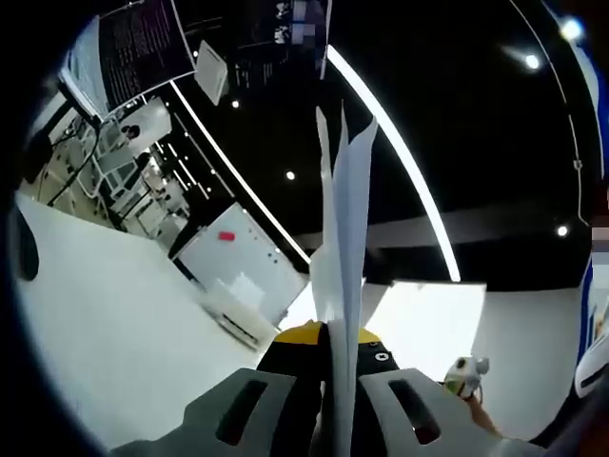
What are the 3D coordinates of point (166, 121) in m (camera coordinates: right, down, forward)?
(-4.898, -3.416, 4.189)

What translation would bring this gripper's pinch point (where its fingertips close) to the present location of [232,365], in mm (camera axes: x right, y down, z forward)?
(-232, 305, 274)

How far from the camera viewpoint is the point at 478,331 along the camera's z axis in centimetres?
168.9

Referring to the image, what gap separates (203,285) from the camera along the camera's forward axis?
113.4cm

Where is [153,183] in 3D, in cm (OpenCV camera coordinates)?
(-290.8, -80.0, 247.8)

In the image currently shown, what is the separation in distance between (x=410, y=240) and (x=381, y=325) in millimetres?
1404

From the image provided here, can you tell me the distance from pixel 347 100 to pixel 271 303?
2.192 m

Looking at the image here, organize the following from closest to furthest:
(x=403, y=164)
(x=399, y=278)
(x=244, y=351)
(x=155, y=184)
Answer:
(x=244, y=351) → (x=403, y=164) → (x=155, y=184) → (x=399, y=278)

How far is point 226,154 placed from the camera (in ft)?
13.036

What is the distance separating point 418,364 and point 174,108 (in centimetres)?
793.9

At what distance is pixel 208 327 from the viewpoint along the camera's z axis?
1.786 ft

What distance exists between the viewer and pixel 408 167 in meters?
1.676

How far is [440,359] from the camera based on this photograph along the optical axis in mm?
1757

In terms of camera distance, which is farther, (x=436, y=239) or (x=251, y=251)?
(x=436, y=239)

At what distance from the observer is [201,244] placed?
1.171m

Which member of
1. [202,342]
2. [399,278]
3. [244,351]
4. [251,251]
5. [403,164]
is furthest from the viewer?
[399,278]

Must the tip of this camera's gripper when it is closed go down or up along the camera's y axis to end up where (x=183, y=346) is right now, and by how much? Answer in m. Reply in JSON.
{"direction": "down", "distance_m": 0.179}

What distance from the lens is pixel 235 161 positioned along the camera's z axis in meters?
3.975

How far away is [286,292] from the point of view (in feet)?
5.002

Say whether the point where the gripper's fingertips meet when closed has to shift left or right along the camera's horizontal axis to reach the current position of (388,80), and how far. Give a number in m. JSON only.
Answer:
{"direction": "right", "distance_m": 0.687}

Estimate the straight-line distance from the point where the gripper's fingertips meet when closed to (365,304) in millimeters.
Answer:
3658

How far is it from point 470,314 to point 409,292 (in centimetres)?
120.3

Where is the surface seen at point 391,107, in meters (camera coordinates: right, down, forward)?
(0.739, -1.302, 1.753)

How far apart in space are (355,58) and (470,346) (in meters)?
3.545

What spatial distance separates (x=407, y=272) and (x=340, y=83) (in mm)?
3102

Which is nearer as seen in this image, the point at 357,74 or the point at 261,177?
the point at 357,74

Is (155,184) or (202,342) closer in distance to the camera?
(202,342)
